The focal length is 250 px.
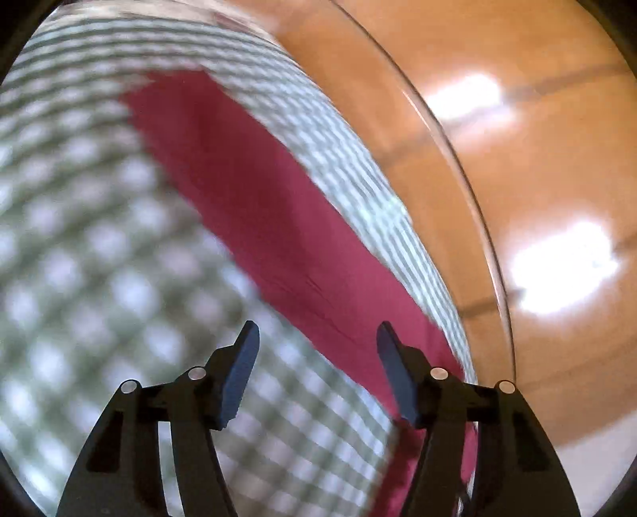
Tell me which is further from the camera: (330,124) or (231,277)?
(330,124)

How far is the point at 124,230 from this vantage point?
0.328ft

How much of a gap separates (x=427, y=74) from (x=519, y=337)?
0.591m

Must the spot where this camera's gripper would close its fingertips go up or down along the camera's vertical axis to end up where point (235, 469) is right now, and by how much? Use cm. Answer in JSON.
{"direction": "down", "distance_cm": 8.2}

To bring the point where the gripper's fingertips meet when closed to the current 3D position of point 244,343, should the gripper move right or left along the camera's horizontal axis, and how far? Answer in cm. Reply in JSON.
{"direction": "left", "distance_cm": 3.0}

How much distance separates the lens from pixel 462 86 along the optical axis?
0.271 metres

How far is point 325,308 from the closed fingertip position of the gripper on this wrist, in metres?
0.070

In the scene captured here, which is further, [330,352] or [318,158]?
[318,158]

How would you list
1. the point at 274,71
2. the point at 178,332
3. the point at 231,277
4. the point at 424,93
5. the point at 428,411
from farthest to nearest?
the point at 424,93 > the point at 274,71 > the point at 231,277 > the point at 178,332 > the point at 428,411

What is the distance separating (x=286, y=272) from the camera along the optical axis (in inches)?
7.08

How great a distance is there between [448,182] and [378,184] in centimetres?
14.8

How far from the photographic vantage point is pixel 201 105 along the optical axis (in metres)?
0.158

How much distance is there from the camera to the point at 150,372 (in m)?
0.092

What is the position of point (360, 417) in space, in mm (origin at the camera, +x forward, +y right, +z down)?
(187, 37, 134)

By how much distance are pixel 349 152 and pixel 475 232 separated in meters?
0.280

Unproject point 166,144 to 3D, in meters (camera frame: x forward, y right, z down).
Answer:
(0.129, -0.103, -0.083)

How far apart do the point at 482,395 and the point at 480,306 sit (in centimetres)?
49.2

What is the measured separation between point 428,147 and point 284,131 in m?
0.272

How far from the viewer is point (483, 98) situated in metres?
0.263

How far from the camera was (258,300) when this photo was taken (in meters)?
0.156

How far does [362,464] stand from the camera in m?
0.168

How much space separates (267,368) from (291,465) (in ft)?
0.239

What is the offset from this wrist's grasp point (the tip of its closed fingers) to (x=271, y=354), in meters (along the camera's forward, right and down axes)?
(0.019, -0.030, 0.022)

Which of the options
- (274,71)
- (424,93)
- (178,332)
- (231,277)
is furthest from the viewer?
(424,93)

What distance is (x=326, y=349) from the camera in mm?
185

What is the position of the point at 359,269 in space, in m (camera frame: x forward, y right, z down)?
(0.251, 0.042, 0.003)

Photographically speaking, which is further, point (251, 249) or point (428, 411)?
point (251, 249)
